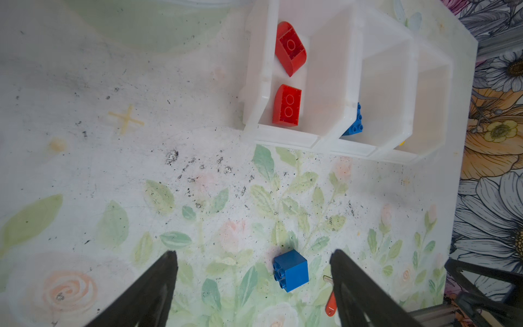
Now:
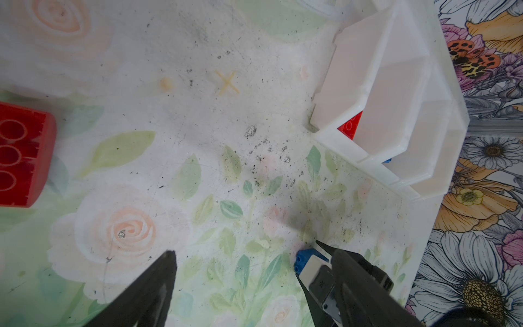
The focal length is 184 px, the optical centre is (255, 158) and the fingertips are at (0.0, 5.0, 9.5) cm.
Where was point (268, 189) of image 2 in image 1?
[214, 207]
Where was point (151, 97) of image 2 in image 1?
[45, 163]
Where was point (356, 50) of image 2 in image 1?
[259, 32]
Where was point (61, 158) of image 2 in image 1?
out of view
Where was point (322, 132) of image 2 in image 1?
[250, 131]
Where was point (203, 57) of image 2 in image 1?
[90, 104]
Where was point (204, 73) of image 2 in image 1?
[96, 119]
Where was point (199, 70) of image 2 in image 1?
[90, 119]
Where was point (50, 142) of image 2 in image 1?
out of view
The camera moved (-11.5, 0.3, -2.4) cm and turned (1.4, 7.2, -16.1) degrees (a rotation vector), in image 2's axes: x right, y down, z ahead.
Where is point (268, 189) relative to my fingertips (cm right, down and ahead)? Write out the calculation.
In image 1: (214, 207)
Lens distortion: small
With the camera's turn undone = (214, 207) rotated by (-1.4, -7.2, 16.1) degrees = (175, 197)
Parallax in x = 175 - 268 = -93 px
Pixels from centre = 175 - 255 = -80 px
Depth = (focal length * move right - pixels from centre * move ahead) / parallax = (184 * (-11.5) - (-80) * (-2.4)) / (-93) = (-2116 - 192) / (-93) = -2308 / (-93) = 24.8 cm
Right of the camera ≈ 1.7 cm
Down from the camera ≈ 3.9 cm
From the fingertips = (right, down, depth) - fingertips = (1.7, 3.9, 24.8) - (0.0, 5.0, 9.5) = (1.7, -1.1, 15.3) cm
Between the fingers? no
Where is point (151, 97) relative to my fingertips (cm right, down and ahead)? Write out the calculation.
In image 1: (45, 163)
Lens distortion: small
With the camera's turn undone = (45, 163) rotated by (-1.4, -7.2, 16.1) degrees = (-8, 97)
Parallax in x = -8 - 151 = -159 px
Pixels from centre = -8 - 255 = -263 px
Depth = (focal length * move right - pixels from centre * move ahead) / parallax = (184 * (-11.5) - (-263) * (-2.4)) / (-159) = (-2116 - 631.2) / (-159) = -2747.2 / (-159) = 17.3 cm
Right of the camera ≈ -9.8 cm
Down from the camera ≈ -5.4 cm
From the fingertips = (right, down, depth) - fingertips = (-9.8, -5.4, 17.3) - (0.0, 5.0, 9.5) = (-9.8, -10.4, 7.8) cm
Between the fingers? no
